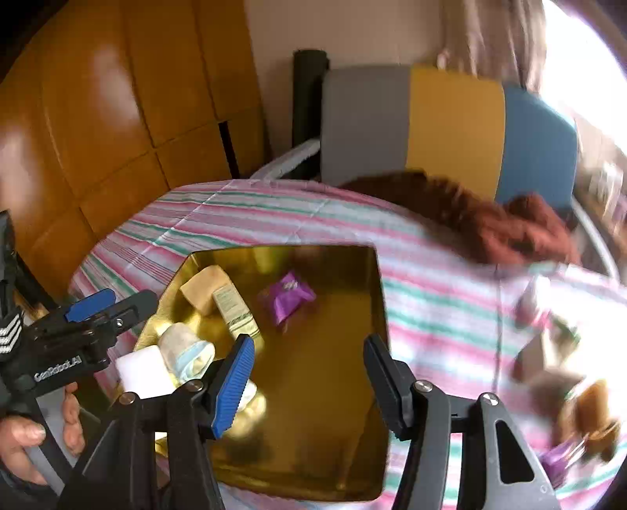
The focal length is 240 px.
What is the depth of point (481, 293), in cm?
27.9
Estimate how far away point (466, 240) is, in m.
0.34
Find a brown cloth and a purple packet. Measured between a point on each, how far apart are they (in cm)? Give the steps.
Brown cloth: pixel (493, 232), depth ≈ 30.1 cm
Purple packet: pixel (284, 296), depth ≈ 28.6 cm
Difference in the image plane ≈ 33.9 cm
Depth difference = 30.1 - 28.6 = 1.5 cm
Total distance = √(difference in the image plane² + depth difference²) = √(33.9² + 1.5²) = 33.9 cm
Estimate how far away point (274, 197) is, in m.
0.54
